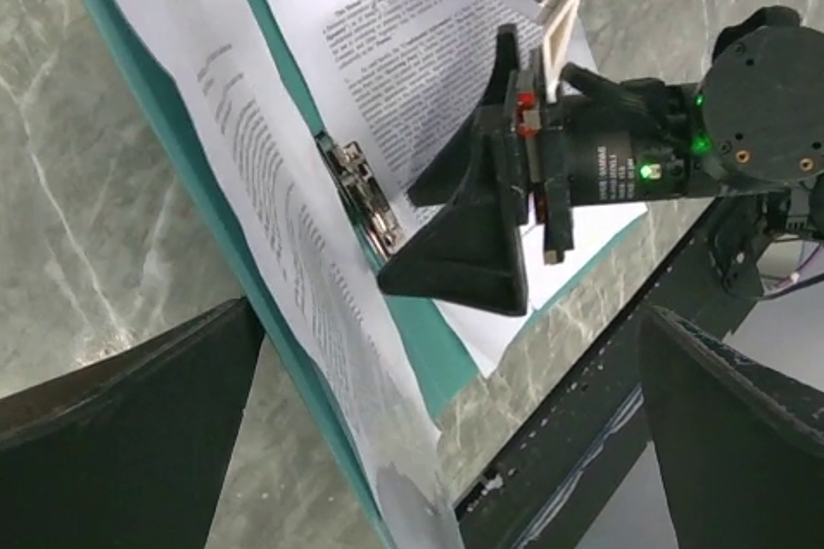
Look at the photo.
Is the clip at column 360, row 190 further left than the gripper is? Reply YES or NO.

YES.

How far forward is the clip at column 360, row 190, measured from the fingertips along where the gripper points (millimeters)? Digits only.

193

